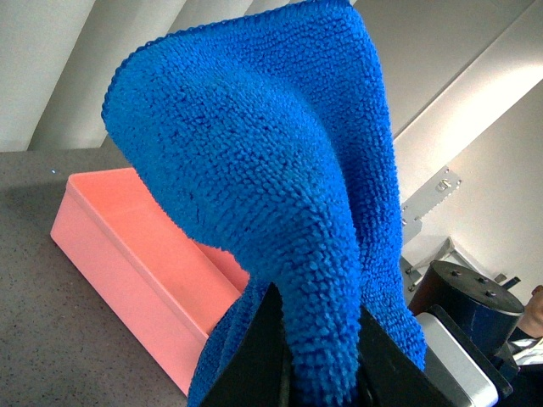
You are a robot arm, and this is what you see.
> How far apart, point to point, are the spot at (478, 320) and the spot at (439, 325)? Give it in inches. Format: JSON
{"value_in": 1.1}
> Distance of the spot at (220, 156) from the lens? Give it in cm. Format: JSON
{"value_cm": 8.1}
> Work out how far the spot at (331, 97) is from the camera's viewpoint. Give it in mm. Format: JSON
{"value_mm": 108}
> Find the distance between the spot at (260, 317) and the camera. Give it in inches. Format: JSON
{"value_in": 2.8}
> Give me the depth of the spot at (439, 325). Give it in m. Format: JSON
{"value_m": 0.191}
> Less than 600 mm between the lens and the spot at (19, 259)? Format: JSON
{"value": true}
